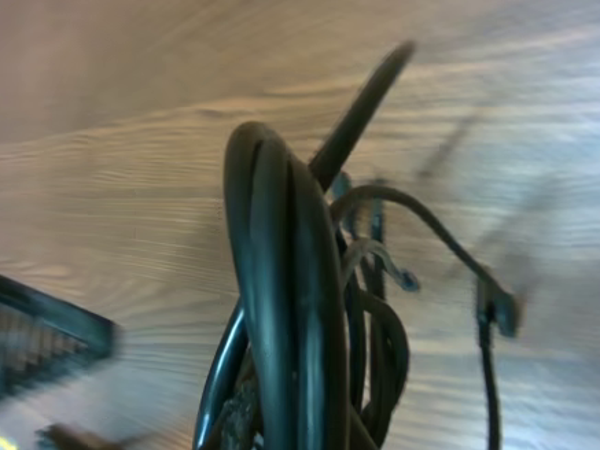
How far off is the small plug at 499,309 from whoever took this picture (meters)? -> About 0.244 meters.
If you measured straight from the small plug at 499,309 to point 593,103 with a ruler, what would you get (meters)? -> About 0.115 meters.
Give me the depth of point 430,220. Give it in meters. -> About 0.266 meters.
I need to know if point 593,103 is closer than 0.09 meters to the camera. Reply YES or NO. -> NO.
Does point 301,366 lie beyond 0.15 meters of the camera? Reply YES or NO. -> NO.
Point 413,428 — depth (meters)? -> About 0.275 meters.
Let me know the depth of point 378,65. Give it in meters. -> About 0.284 meters.
